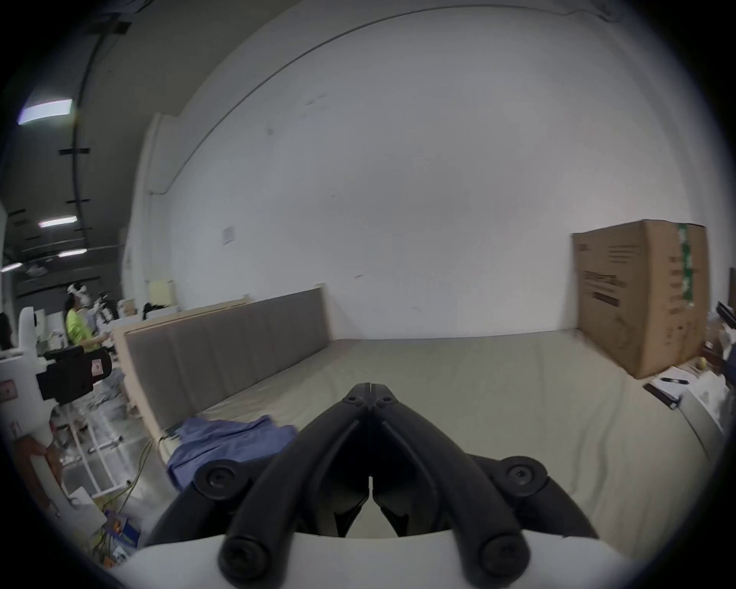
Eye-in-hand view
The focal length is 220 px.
> How far off is the spot at (253,124) from whoever took this picture? No need to be exact. Spell it out.
One hundred fifty-seven centimetres.
> Is the camera more than 50 centimetres away from the spot at (229,343)?
Yes.
> Verify: the spot at (410,156) has smaller depth from the camera than the spot at (253,287).
Yes.
> At what distance from the camera does the spot at (460,236) appear? No need to be exact. Spell it out.
One hundred four centimetres.
> How far back from the lens is the spot at (441,400)? No need to be exact. Spell it out.
Fifty-nine centimetres.
> Can you tell how far the spot at (471,145) is from the camera? No need to be exact. Spell it out.
Ninety-one centimetres.
